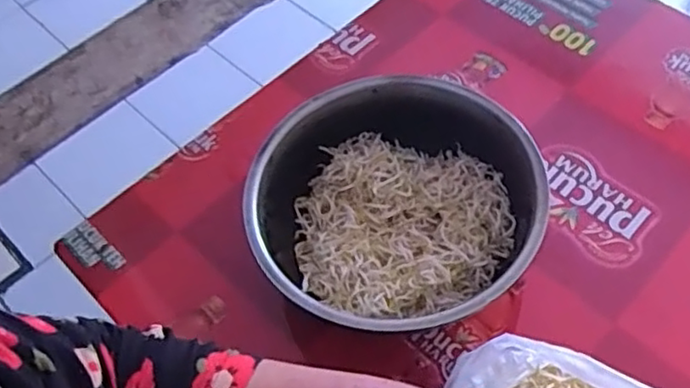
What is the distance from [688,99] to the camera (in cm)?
79.4

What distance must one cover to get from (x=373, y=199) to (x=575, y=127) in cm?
27.9

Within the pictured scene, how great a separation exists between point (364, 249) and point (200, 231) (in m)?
0.21

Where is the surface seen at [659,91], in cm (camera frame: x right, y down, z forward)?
(40.1, -13.1, 80.4)

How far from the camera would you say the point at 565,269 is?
0.69m

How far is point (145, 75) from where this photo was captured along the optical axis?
6.338ft

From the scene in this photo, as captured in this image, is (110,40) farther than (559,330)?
Yes

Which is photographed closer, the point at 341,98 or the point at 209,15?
the point at 341,98

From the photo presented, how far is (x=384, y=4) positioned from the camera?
939 millimetres

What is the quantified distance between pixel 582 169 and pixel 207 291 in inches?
18.11

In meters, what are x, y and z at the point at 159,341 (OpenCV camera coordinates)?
(-0.112, 0.090, 0.407)

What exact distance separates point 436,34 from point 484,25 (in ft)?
0.23

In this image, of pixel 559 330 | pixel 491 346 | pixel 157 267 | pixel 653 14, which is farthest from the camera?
pixel 653 14

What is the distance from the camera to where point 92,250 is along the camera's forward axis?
2.524 feet

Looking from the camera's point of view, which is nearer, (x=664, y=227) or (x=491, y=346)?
(x=491, y=346)

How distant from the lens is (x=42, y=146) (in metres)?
1.85

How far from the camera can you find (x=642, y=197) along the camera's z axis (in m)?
0.73

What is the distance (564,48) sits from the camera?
869 mm

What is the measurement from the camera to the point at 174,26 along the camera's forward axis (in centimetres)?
204.8

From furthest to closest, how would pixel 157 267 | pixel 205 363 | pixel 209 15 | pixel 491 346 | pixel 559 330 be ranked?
pixel 209 15 → pixel 157 267 → pixel 559 330 → pixel 491 346 → pixel 205 363

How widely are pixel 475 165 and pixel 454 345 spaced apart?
20.3 cm

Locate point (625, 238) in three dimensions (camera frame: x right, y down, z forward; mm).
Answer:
(313, 49, 707)

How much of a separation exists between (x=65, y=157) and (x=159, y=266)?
1.24m
